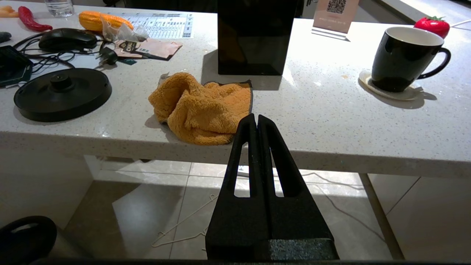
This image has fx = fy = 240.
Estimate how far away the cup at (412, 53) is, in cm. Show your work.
Actual size ≈ 11.5 cm
Endpoints: (403, 90), (419, 29)
Size in the image = √((419 - 403)² + (90 - 29)²) = 63 px
Depth = focal length · actual size / size in the image = 240 · 11.5 / 63 = 43.8 cm
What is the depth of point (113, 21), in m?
0.575
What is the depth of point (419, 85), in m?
0.480
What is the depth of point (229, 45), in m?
0.434
